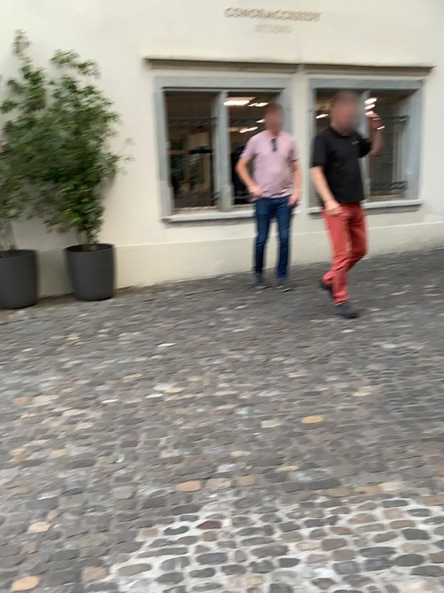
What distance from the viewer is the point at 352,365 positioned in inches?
189

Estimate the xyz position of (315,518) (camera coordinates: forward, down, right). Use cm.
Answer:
(287, 92, 38)

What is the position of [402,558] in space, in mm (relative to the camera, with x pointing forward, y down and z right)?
(2522, 959, 658)

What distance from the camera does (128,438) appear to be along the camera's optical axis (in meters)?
3.85

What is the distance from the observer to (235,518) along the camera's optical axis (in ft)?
9.57

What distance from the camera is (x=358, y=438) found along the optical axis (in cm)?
364

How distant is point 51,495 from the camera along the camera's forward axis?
10.6 feet

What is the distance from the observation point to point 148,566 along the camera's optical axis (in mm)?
2615

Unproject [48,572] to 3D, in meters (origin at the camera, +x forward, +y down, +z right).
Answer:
(2.63, 1.04, -0.65)

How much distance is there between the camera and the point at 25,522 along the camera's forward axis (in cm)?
302

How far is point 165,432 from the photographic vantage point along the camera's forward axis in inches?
154

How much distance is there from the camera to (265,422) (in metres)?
3.96
